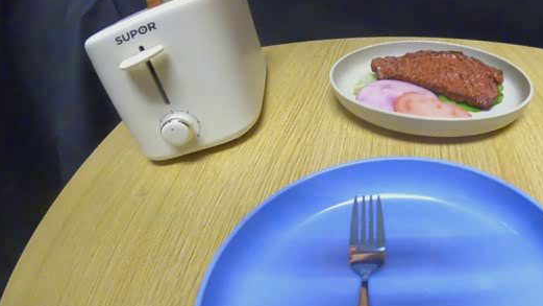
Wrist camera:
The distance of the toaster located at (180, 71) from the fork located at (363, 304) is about 238mm.
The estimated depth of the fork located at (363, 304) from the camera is 152mm.
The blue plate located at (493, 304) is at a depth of 132mm.
